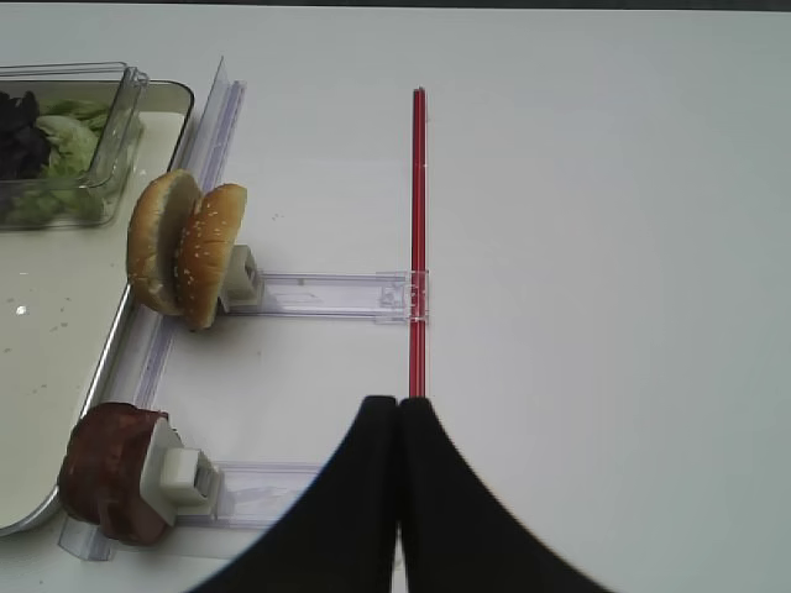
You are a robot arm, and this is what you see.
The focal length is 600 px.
Query: Between the standing meat patties and the red strip, which would max() with key set to pixel x return, the standing meat patties or the red strip?
Result: the red strip
Query: Which direction, left or right in the image, do you nudge the standing meat patties to move it nearer the red strip?
Result: right
Query: If I poke the upright bun halves on its right side, will it slide toward the centre of the photo?
Result: no
Query: To make the red strip as far from the camera as the standing meat patties, which way would the red strip need to move, away from the camera or toward the camera?
Result: toward the camera
Query: Reading the image from its top edge downward, does the red strip come before the standing meat patties?
Result: yes
